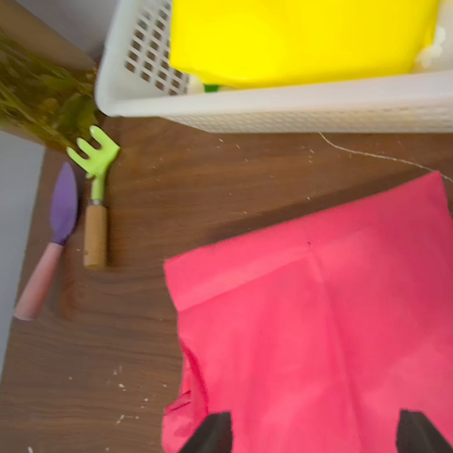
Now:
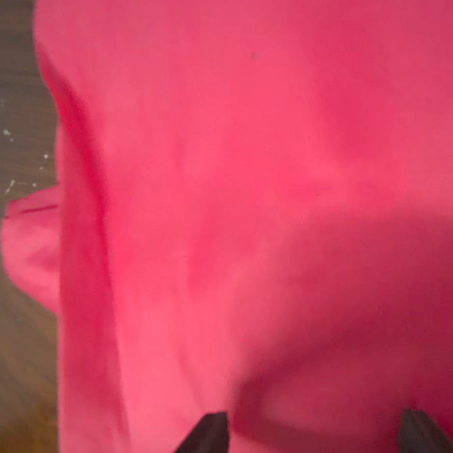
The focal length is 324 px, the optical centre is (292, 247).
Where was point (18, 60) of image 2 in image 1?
[133, 346]
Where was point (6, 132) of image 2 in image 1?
[121, 385]
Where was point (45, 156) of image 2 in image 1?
[145, 399]
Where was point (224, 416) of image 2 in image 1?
on the gripper
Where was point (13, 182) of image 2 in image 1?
[122, 416]
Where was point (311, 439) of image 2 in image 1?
out of view
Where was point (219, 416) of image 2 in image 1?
on the gripper
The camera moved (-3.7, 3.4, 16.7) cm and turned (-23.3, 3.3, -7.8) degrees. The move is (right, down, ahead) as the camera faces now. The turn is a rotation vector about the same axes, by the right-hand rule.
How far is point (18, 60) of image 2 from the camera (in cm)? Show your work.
Match in image 1: (133, 346)
Lens distortion: small, but non-square pixels can throw off triangulation
Depth ≈ 19.9 cm
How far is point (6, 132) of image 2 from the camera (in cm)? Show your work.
Match in image 1: (121, 385)
Lens distortion: small, but non-square pixels can throw off triangulation
Depth ≈ 21.0 cm
